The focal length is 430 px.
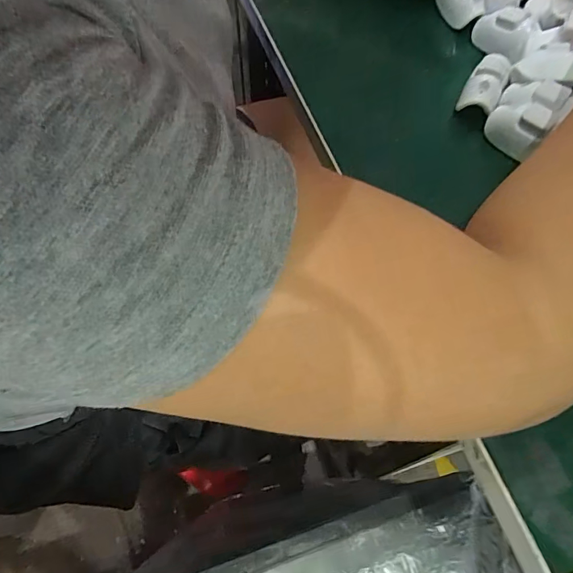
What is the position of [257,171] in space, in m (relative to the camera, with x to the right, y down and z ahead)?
(-0.007, -0.027, 0.104)

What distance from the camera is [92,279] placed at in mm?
82

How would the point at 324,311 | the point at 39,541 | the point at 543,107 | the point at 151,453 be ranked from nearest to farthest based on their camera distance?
the point at 324,311
the point at 543,107
the point at 151,453
the point at 39,541

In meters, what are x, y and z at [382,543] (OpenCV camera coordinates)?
(0.068, 0.181, 0.297)

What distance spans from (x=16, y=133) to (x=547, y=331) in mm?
148

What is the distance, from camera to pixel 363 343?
11.5cm

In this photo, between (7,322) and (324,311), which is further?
(324,311)

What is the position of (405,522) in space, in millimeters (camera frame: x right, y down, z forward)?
(86, 170, 306)

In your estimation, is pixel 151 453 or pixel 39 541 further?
pixel 39 541

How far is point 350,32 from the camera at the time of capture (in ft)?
1.368

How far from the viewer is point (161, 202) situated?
8.7 cm

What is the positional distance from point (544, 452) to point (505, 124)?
0.196 meters

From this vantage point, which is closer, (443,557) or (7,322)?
(7,322)

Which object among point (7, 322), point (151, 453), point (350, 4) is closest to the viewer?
point (7, 322)

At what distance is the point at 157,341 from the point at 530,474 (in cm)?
17.9

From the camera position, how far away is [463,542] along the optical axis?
0.300 meters

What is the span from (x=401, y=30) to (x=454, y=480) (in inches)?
15.27

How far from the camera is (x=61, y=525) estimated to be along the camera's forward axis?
0.849 meters

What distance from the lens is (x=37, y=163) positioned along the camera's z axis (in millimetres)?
72

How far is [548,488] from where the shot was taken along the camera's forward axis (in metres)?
0.186

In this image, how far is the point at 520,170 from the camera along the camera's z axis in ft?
0.666

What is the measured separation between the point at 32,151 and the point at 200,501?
94.8 cm
